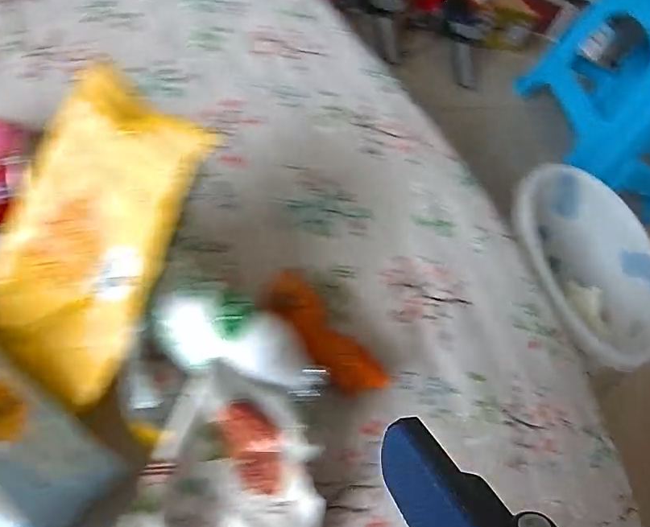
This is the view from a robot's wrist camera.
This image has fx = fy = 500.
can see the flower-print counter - yes
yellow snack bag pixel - (x=89, y=232)
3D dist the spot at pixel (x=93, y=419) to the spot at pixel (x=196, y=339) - 2.2 inches
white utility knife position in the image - no white utility knife visible
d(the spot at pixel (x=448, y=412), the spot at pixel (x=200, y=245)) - 5.8 inches
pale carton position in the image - (x=50, y=465)
